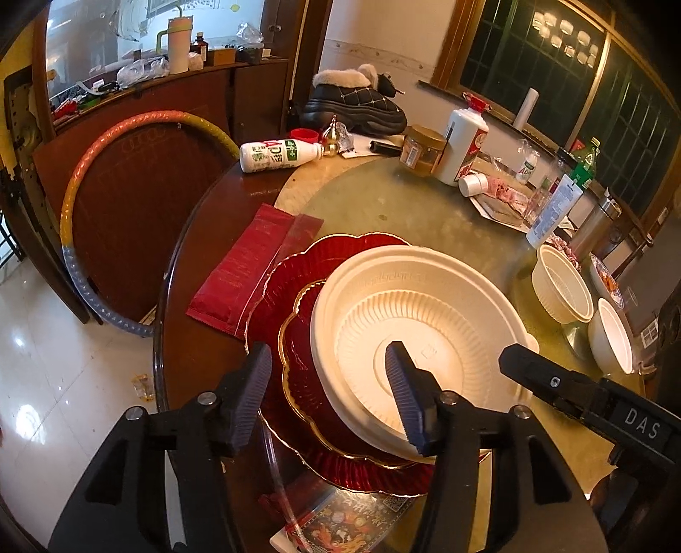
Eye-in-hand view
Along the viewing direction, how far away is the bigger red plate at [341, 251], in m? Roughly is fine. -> 0.22 m or so.
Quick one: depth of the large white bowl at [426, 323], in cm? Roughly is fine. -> That's 18 cm.
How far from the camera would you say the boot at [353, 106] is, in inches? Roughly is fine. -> Approximately 19 in.
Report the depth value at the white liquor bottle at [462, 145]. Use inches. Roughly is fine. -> The depth is 15 in.
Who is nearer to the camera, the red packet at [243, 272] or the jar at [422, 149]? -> Should be the red packet.
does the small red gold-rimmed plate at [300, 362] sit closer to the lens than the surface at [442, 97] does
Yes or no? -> yes
